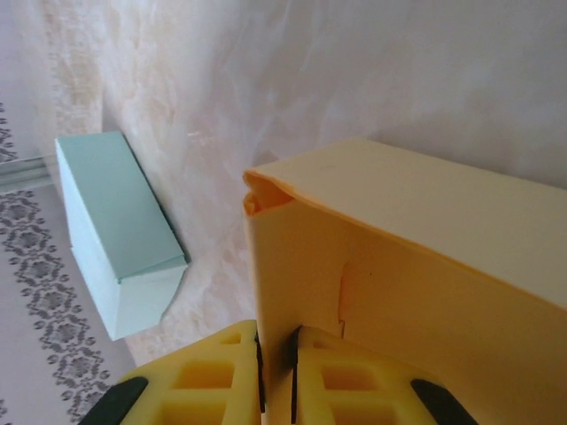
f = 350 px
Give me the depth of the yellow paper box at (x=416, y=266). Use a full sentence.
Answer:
The depth of the yellow paper box at (x=416, y=266) is 85 mm.
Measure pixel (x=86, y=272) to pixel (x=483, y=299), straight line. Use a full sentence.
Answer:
In the real scene, pixel (x=86, y=272) and pixel (x=483, y=299) are separated by 296 mm, point to point.
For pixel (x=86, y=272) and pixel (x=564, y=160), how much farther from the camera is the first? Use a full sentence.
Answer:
Relative to pixel (x=564, y=160), pixel (x=86, y=272) is further back by 227 mm.
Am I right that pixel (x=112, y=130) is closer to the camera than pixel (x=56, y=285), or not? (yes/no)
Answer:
Yes.
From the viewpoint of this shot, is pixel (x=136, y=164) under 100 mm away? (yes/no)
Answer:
No.
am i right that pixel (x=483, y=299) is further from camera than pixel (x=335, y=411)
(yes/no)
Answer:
Yes.
